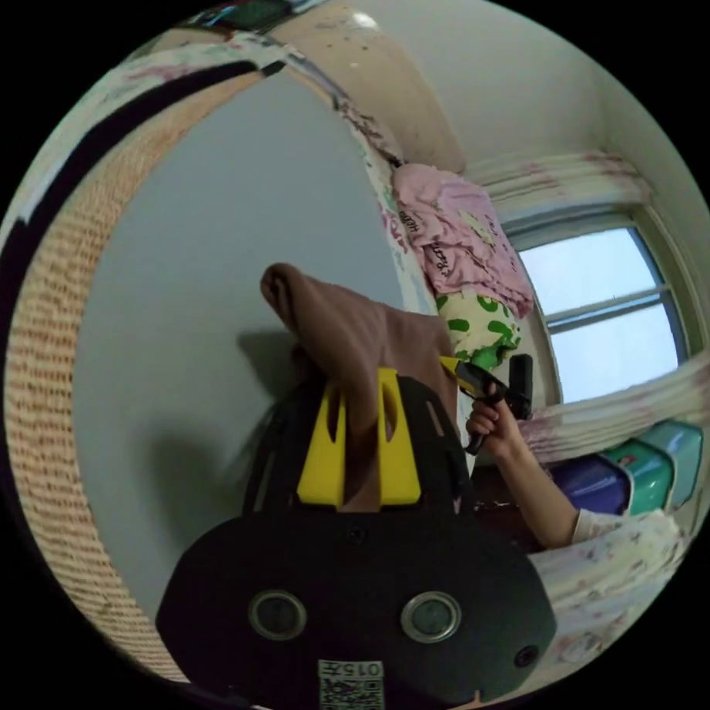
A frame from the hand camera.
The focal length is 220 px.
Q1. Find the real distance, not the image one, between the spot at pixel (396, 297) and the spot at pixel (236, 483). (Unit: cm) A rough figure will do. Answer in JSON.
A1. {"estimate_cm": 51}

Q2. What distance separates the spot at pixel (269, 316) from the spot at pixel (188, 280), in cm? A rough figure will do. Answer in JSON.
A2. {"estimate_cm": 9}

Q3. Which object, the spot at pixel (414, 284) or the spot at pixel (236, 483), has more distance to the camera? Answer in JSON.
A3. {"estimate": "spot at pixel (414, 284)"}

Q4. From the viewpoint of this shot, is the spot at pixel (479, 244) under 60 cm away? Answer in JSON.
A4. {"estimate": false}

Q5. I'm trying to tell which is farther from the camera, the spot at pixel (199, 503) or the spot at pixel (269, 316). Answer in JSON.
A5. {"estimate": "spot at pixel (269, 316)"}

